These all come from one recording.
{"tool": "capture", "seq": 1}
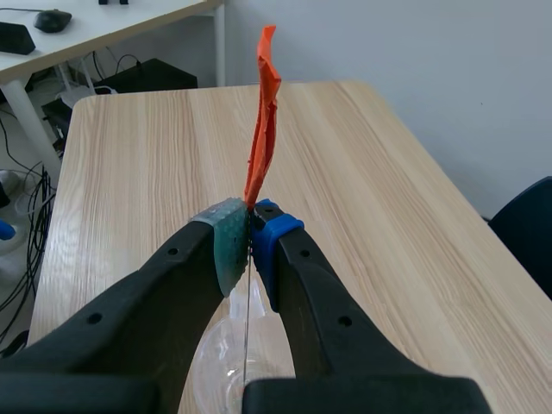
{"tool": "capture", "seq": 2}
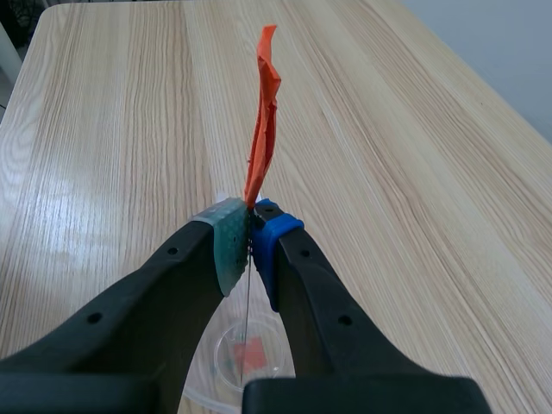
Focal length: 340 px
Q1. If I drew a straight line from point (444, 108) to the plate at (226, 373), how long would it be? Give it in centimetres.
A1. 39.7 cm

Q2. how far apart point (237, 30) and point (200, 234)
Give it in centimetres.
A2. Approximately 48.9 cm.

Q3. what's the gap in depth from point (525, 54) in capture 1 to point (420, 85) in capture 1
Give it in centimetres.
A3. Estimated 16.9 cm.

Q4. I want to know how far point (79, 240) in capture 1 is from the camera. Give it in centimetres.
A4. 41.8 cm or so.

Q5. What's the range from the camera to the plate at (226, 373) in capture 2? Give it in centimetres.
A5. It's roughly 22.2 cm from the lens.

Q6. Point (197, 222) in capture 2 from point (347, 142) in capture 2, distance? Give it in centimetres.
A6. I get 29.6 cm.

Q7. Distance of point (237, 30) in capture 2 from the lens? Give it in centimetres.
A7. 50.1 cm from the camera.

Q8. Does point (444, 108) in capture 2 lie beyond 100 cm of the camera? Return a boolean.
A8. false

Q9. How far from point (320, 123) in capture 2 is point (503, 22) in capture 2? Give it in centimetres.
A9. roughly 58.7 cm

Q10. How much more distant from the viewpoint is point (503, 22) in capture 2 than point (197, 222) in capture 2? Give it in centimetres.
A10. Point (503, 22) in capture 2 is farther by 58.7 cm.

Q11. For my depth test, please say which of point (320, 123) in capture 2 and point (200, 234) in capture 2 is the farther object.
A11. The farther one is point (320, 123) in capture 2.

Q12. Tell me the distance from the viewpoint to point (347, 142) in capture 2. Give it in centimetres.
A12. That's 37.2 cm.

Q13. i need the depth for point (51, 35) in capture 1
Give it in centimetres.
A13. 73.6 cm or so.

